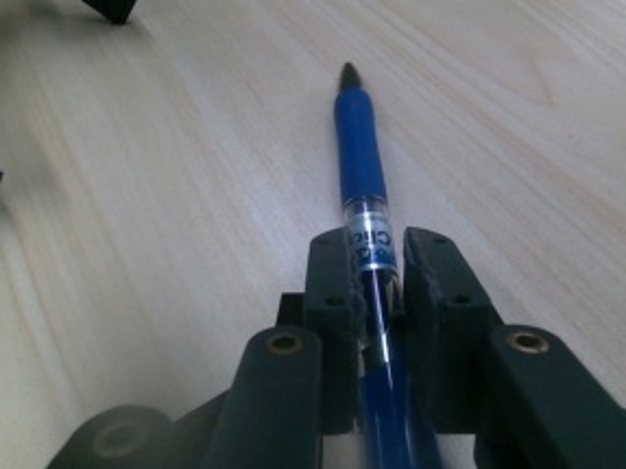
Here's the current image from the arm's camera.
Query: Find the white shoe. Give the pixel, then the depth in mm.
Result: Not visible.
